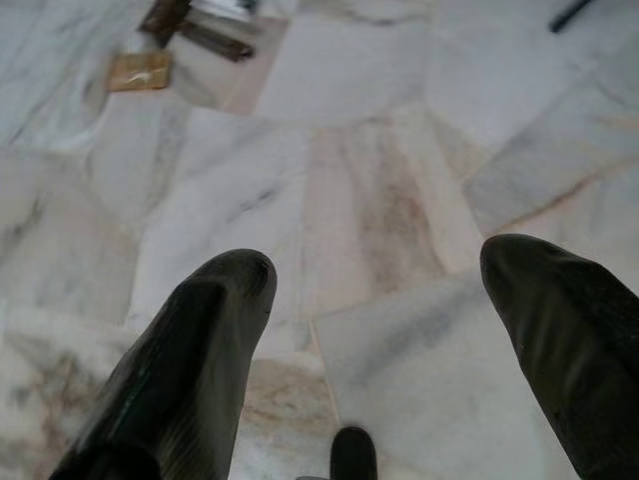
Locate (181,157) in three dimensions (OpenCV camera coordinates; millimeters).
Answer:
(-278, -167, 828)

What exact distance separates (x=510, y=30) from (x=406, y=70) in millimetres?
234

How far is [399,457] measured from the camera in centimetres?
61.6

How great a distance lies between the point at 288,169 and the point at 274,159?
3.7 cm

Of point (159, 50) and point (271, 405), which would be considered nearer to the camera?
point (271, 405)

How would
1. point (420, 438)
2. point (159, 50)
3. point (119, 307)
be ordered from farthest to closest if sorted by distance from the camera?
point (159, 50) → point (119, 307) → point (420, 438)

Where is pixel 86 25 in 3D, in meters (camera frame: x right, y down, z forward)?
(-0.540, -0.501, 0.940)

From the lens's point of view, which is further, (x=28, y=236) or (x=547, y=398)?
(x=28, y=236)

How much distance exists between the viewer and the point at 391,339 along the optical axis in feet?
2.173

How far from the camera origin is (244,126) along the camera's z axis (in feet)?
2.703

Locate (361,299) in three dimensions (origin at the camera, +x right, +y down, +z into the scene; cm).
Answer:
(7.7, 10.3, 68.7)

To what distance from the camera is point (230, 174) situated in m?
0.803

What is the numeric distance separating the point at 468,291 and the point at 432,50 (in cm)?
49.3

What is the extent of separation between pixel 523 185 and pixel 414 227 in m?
0.212

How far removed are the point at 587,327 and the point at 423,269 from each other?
639 mm

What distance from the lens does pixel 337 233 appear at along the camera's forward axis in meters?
0.728

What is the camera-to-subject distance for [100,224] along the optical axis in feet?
2.688

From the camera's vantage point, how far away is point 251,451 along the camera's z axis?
652 mm

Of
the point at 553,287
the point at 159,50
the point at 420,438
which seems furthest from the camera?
the point at 159,50

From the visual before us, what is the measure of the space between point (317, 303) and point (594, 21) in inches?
31.75

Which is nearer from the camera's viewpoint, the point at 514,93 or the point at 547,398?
the point at 547,398

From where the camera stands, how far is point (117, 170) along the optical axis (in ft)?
2.762

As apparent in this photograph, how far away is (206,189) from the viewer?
802 mm
